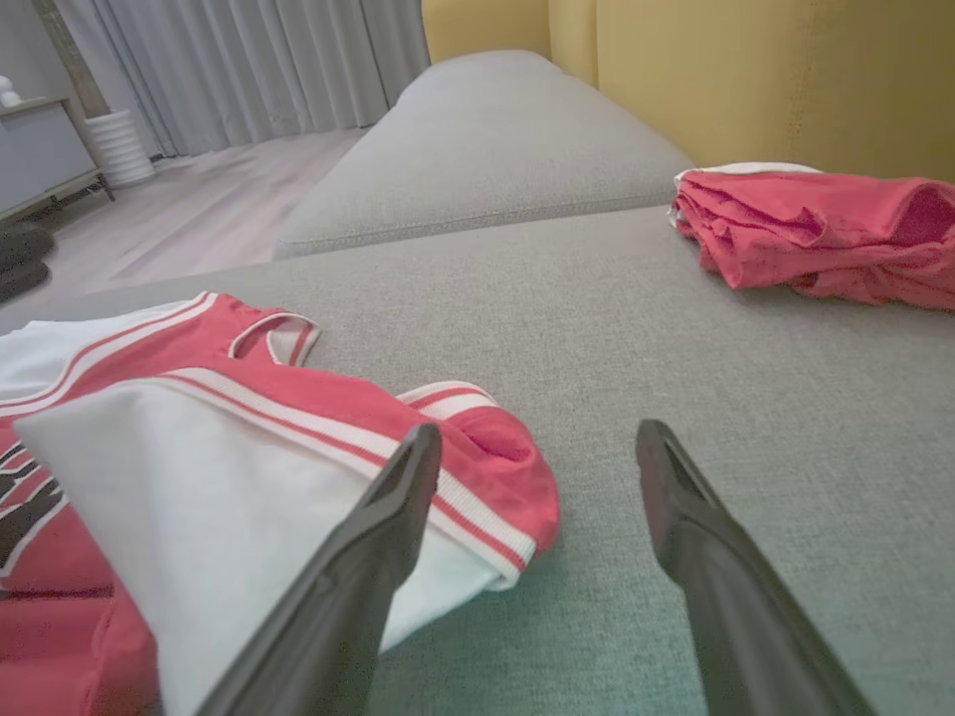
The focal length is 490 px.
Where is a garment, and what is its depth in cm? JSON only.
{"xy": [868, 240], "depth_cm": 22.3}
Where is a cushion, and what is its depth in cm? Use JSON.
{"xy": [501, 147], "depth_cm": 65.3}
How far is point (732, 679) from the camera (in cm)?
6.3
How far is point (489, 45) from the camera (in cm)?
230.3
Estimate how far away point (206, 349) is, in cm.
25.3
